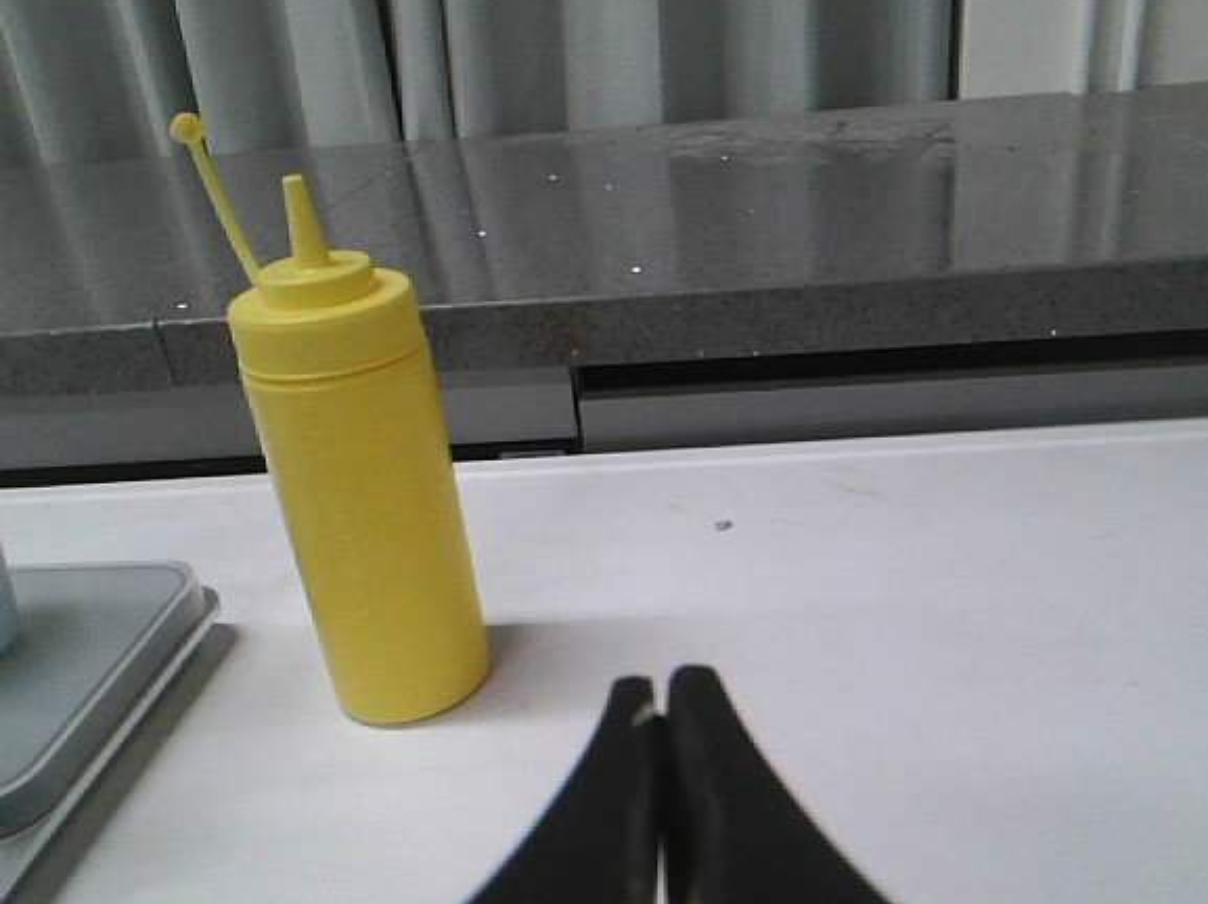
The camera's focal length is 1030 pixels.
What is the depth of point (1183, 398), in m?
0.59
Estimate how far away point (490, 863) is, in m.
0.34
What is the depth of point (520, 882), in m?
0.07
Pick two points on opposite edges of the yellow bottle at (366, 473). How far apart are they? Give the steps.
Real span ≈ 19.9 cm
Edges: (284, 182), (433, 711)
Span in the image = √((433 − 284)² + (711 − 182)²) = 550 px
